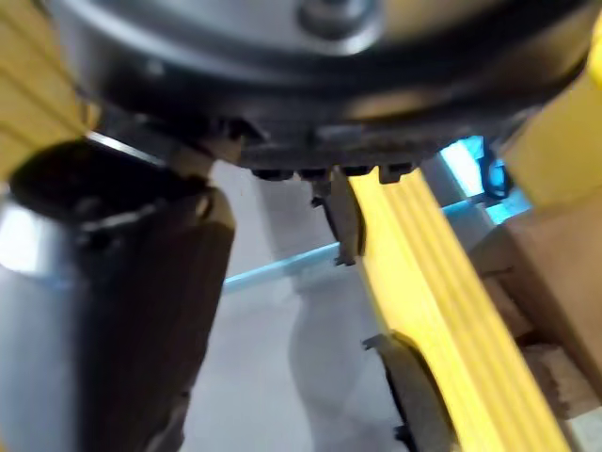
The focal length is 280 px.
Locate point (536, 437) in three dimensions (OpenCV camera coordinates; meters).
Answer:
(0.162, 0.146, 0.200)

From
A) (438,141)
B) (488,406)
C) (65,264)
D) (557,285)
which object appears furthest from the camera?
(557,285)

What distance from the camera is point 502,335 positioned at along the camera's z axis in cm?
22.2

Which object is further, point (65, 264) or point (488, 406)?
point (488, 406)

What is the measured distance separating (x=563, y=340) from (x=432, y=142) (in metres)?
0.526

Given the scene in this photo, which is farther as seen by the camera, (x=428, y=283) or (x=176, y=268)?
(x=428, y=283)

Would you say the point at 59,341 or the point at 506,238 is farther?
the point at 506,238

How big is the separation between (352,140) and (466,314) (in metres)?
0.218

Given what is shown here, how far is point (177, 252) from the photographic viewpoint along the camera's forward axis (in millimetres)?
57

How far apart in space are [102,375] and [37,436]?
0.018 m

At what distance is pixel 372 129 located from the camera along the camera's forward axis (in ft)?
0.186

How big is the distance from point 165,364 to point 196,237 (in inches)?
1.14

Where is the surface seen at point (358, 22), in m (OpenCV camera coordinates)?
(0.008, -0.033, 0.045)

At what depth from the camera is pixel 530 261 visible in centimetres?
44.4

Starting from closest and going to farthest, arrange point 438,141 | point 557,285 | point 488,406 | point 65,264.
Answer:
point 65,264
point 438,141
point 488,406
point 557,285

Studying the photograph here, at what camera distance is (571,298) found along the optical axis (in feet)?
1.373

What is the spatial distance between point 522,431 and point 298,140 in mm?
262

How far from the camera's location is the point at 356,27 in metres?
0.046

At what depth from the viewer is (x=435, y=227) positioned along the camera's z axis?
0.249 metres

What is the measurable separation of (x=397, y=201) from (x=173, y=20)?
238 mm

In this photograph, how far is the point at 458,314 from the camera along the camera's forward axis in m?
0.226

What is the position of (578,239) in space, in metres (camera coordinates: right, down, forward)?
(0.428, 0.013, 0.450)

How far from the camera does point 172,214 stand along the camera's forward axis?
2.07 inches
